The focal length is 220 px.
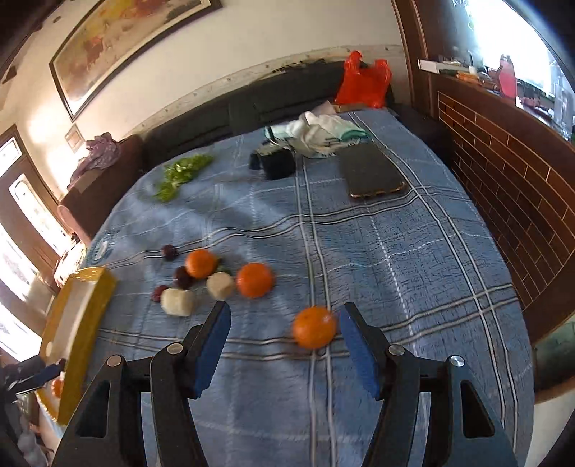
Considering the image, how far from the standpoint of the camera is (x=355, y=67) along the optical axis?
69.7 cm

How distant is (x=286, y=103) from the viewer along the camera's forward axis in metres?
1.181

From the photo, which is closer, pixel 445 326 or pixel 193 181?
pixel 445 326

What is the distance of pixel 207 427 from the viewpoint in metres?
0.141

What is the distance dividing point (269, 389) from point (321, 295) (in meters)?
0.098

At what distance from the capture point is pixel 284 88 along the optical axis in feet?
3.715

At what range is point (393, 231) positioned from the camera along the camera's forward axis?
0.217 meters

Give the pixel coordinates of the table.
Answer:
(413, 273)

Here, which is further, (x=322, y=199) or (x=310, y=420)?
(x=322, y=199)

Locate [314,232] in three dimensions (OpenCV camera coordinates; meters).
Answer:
(0.035, -0.018, 0.255)

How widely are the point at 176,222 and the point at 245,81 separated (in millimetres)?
1450

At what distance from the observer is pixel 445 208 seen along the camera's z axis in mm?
199

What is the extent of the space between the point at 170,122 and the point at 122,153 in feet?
1.504

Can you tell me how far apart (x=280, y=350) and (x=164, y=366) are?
0.434 ft

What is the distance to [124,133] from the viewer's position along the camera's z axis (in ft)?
4.802

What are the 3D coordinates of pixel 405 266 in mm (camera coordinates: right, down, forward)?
(114, 17, 185)

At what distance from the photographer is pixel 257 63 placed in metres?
1.142

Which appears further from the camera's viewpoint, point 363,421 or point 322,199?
point 322,199
